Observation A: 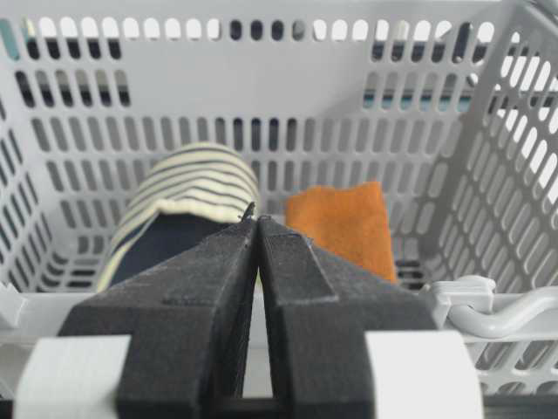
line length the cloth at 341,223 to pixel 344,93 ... 9 cm
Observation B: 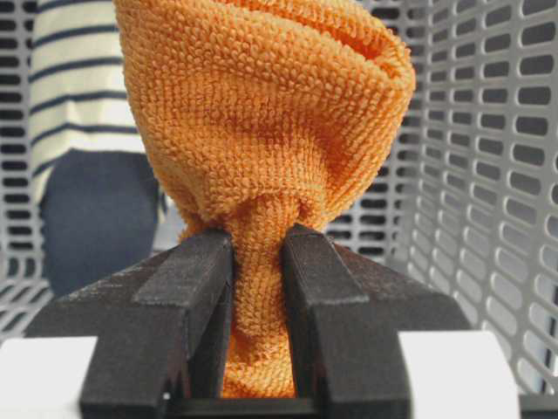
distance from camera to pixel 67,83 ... 37 cm
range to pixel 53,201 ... 37 cm
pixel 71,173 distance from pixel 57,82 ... 6 cm
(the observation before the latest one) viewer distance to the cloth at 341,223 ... 41 cm
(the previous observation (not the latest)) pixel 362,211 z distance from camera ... 41 cm
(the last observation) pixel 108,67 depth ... 37 cm
